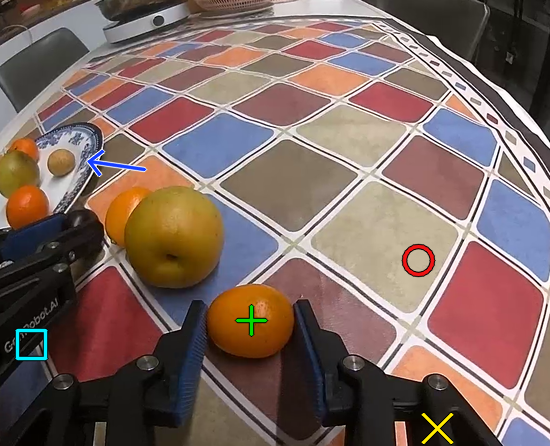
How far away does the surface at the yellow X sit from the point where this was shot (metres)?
around 0.049 m
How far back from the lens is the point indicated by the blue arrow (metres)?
around 0.206 m
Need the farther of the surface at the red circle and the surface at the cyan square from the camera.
the surface at the red circle
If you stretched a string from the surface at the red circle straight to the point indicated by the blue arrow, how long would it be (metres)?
around 0.252 m
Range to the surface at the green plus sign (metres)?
around 0.105 m
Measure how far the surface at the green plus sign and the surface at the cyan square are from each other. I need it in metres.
around 0.083 m
